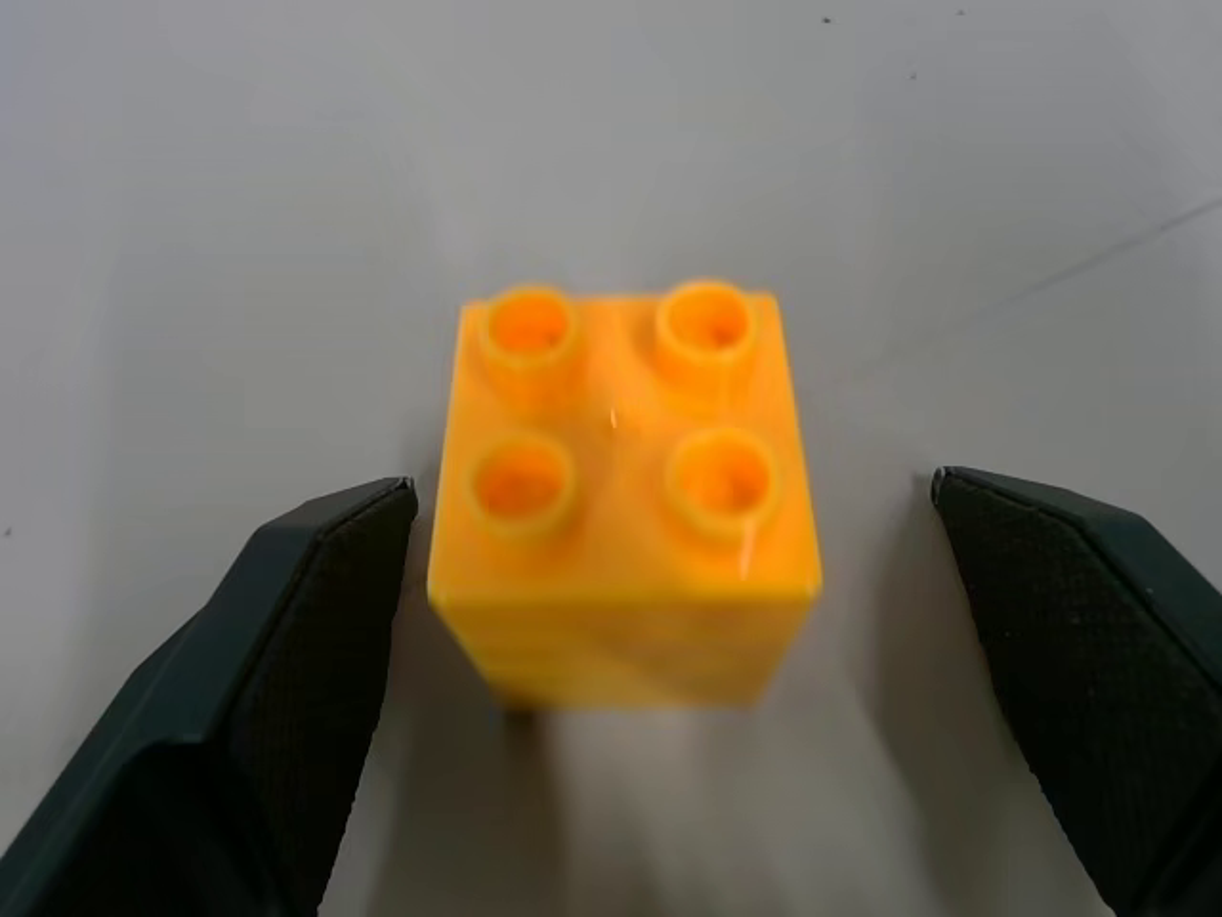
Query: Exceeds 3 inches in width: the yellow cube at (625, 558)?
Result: No.
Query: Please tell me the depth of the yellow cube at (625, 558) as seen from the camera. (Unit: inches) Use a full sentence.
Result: The camera sees the yellow cube at (625, 558) at a depth of 2.6 inches.
